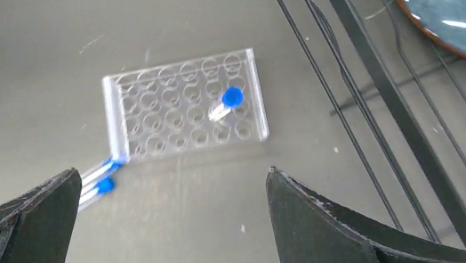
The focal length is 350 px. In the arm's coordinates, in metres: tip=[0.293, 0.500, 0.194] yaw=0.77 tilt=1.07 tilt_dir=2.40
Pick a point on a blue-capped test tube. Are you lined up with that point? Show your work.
Blue-capped test tube: at (232, 97)
Spot straight below the gripper: (196, 189)
Error right in the image ≈ 0.030 m
Error up in the image ≈ 0.058 m
Image right, in the arm's axes = (cos(yaw), sin(yaw)) = (cos(0.77), sin(0.77)) = (0.718, 0.696)
Image up, in the arm's axes = (-sin(yaw), cos(yaw)) = (-0.696, 0.718)
Move = error right × image right + error up × image up = 0.030 × (0.718, 0.696) + 0.058 × (-0.696, 0.718) = (-0.019, 0.063) m
Goal = tip + move = (0.293, 0.500) + (-0.019, 0.063) = (0.274, 0.563) m
Distance to move = √((-0.019)² + 0.063²) = 0.066 m
Lined up (within 0.02 m)? 0.066 ≥ 0.02, so no
